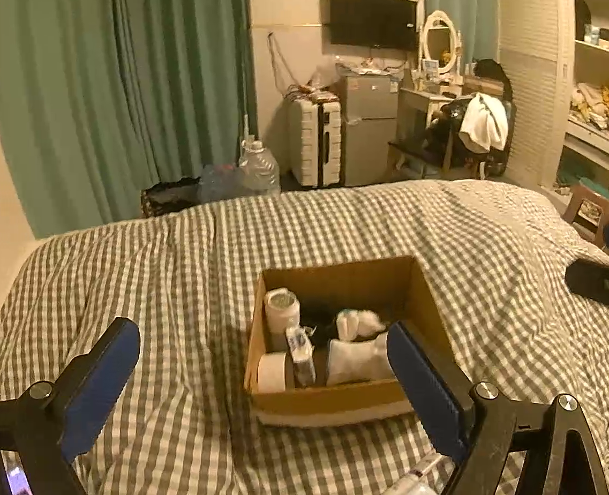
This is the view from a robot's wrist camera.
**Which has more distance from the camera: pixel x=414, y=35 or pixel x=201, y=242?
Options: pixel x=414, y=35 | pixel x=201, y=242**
pixel x=414, y=35

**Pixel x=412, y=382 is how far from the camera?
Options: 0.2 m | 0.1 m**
0.1 m

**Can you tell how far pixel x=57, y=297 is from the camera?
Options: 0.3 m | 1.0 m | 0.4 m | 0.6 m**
0.4 m

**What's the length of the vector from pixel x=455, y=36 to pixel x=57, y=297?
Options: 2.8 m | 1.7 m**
2.8 m

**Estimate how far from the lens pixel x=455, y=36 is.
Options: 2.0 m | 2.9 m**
2.0 m

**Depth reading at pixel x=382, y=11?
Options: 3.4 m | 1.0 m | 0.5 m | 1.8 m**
1.8 m

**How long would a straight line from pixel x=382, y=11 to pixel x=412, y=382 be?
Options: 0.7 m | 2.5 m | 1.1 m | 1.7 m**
2.5 m

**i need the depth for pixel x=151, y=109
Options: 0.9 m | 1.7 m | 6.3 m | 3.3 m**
1.7 m

